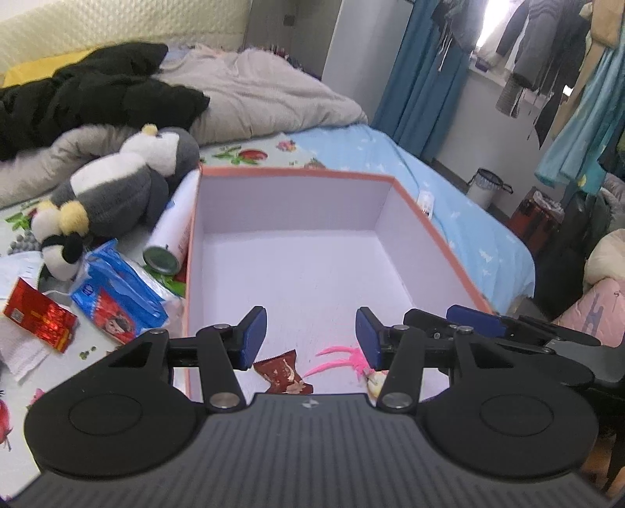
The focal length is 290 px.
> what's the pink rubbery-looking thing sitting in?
the open box
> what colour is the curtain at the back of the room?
The curtain is blue.
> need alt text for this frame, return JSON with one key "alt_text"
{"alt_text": "Wrist camera view of a black gripper in front of an open box on a table, with a plush toy, a messy bed and hanging clothes around it."}
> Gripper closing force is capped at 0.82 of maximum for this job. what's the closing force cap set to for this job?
0.82 of maximum
> Which has more distance from the camera: the spot at <344, 363> or pixel <493, 303>? Reply in plain English.
Pixel <493, 303> is farther.
